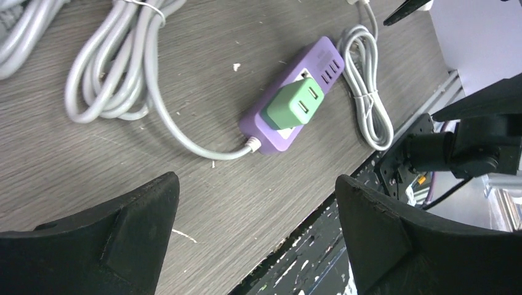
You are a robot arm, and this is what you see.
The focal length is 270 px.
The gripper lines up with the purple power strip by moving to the right.
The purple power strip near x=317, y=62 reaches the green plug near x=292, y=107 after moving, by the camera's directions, 4.0 cm to the left, 6.5 cm down and 8.7 cm back.
